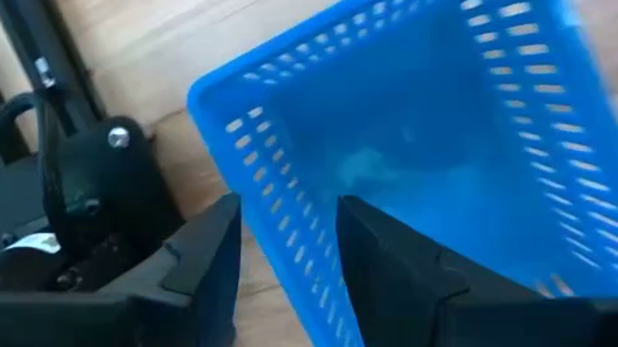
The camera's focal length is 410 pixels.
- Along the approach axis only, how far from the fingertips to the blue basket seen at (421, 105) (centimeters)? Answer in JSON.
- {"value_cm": 8.9}
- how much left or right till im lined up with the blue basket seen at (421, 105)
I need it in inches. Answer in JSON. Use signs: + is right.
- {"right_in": 2.6}
